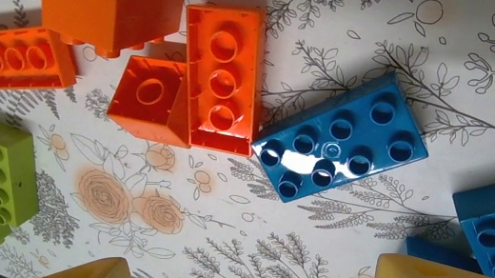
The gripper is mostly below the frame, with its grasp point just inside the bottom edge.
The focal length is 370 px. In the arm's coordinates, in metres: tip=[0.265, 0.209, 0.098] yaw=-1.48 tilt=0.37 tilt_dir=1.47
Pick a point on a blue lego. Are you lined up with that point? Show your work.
Blue lego: pixel (341, 150)
Going straight down, the gripper lands at: (308, 160)
Gap right in the picture ≈ 0.013 m
Gap up in the picture ≈ 0.007 m
Picture right, in the arm's axes = (cos(yaw), sin(yaw)) = (cos(-1.48), sin(-1.48)) = (0.091, -0.996)
Picture up, in the arm's axes = (-sin(yaw), cos(yaw)) = (0.996, 0.091)
Move = gap right * picture right + gap up * picture up = 0.013 * (0.091, -0.996) + 0.007 * (0.996, 0.091) = (0.008, -0.012) m
Target = tip + move = (0.265, 0.209) + (0.008, -0.012) = (0.273, 0.197) m
Distance to move = sqrt(0.008^2 + (-0.012)^2) = 0.014 m
Lined up (within 0.02 m)? 0.014 < 0.02, so yes
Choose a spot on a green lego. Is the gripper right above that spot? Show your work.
Green lego: pixel (0, 178)
Going straight down, the gripper lands at: (308, 160)
Gap right in the picture ≈ -0.186 m
Gap up in the picture ≈ -0.037 m
Picture right, in the arm's axes = (cos(yaw), sin(yaw)) = (cos(-1.48), sin(-1.48)) = (0.091, -0.996)
Picture up, in the arm's axes = (-sin(yaw), cos(yaw)) = (0.996, 0.091)
Move = gap right * picture right + gap up * picture up = -0.186 * (0.091, -0.996) + (-0.037) * (0.996, 0.091) = (-0.054, 0.182) m
Target = tip + move = (0.265, 0.209) + (-0.054, 0.182) = (0.211, 0.391) m
Distance to move = sqrt((-0.054)^2 + 0.182^2) = 0.190 m
Lined up (within 0.02 m)? 0.190 >= 0.02, so no
